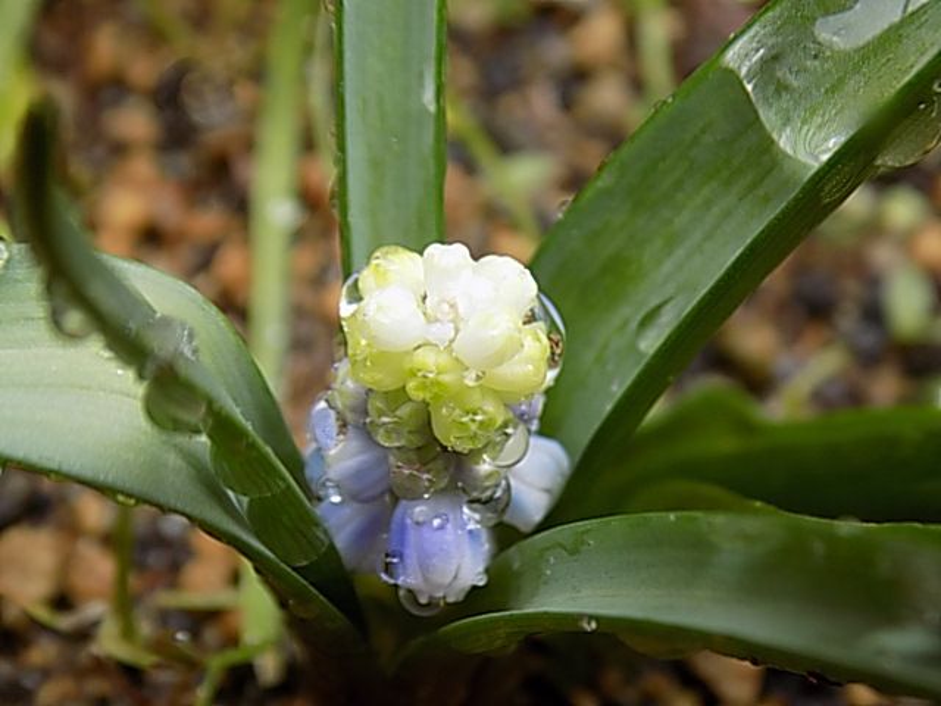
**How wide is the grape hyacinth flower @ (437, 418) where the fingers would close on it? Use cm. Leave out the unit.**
1.5

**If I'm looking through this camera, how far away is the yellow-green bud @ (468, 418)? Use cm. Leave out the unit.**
11.9

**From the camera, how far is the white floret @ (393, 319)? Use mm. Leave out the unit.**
116

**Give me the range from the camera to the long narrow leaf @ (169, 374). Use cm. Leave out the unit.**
10.7

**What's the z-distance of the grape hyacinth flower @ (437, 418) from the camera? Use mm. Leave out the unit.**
120

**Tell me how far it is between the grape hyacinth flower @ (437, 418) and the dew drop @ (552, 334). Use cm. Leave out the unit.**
1.4

